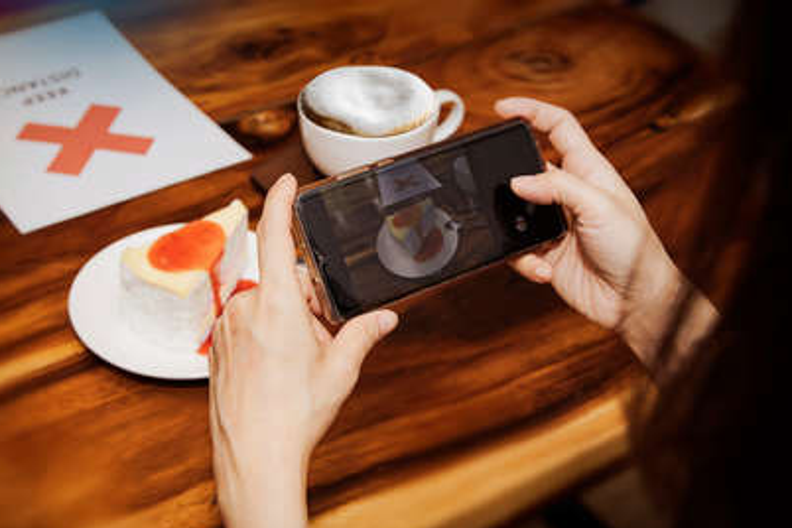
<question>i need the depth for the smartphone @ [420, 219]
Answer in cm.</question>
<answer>72 cm.</answer>
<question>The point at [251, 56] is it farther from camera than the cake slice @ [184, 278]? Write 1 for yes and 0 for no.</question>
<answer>1</answer>
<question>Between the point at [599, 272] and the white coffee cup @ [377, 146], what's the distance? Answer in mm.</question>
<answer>183 mm.</answer>
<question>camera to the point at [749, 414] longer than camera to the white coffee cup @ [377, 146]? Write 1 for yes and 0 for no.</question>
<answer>0</answer>
